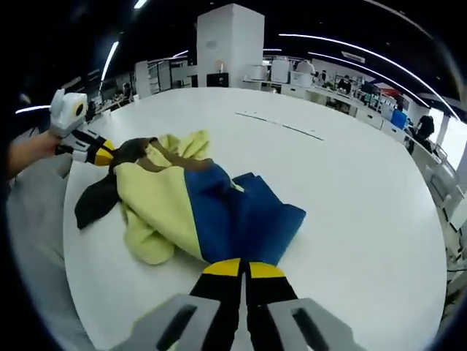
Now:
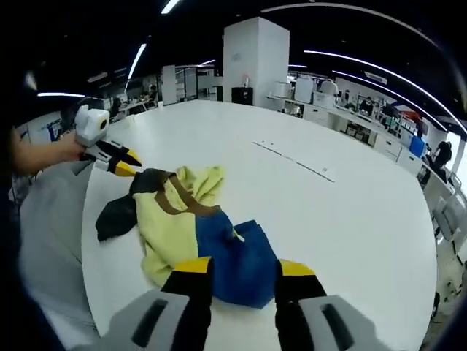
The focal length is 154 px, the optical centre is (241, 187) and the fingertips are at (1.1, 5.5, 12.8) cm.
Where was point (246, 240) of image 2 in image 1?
[246, 190]
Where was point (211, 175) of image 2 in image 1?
[196, 139]
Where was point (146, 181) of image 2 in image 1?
[125, 153]
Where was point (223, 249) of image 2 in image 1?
[219, 202]
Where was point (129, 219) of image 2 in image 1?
[110, 198]
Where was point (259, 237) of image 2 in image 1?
[260, 186]
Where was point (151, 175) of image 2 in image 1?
[130, 145]
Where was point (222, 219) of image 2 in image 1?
[217, 173]
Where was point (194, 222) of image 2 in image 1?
[183, 174]
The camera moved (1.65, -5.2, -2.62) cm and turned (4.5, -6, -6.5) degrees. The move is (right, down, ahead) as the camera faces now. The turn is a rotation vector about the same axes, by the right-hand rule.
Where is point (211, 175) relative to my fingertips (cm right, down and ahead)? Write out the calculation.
Same point in image 1: (196, 139)
Lens distortion: too large to triangulate
Depth ~ 31.5 cm
Right of the camera = (x - centre x) * depth / focal length = (211 - 241) * 31.5 / 154 = -6.1 cm
Down from the camera = (y - centre y) * depth / focal length = (175 - 187) * 31.5 / 154 = -2.5 cm
From the fingertips = (right, down, depth) - fingertips = (-6.1, -2.5, 31.5) - (1.1, 5.5, 12.8) = (-7.2, -8.0, 18.7) cm
Between the fingers? no
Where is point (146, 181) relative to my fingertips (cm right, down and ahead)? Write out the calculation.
Same point in image 1: (125, 153)
Lens distortion: too large to triangulate
Depth ~ 25.2 cm
Right of the camera ~ -17.9 cm
Down from the camera ~ -1.1 cm
From the fingertips = (right, down, depth) - fingertips = (-17.9, -1.1, 25.2) - (1.1, 5.5, 12.8) = (-19.0, -6.6, 12.4) cm
Between the fingers? no
